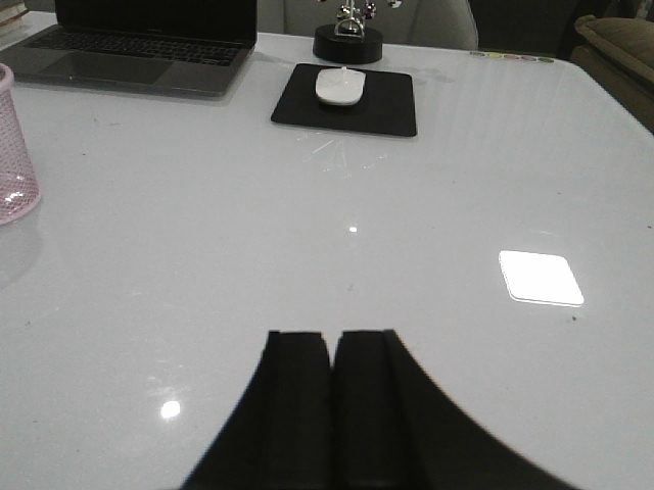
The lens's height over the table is 23.6 cm.
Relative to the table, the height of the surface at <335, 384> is 15.6 cm.
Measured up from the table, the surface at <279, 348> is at 15.5 cm.
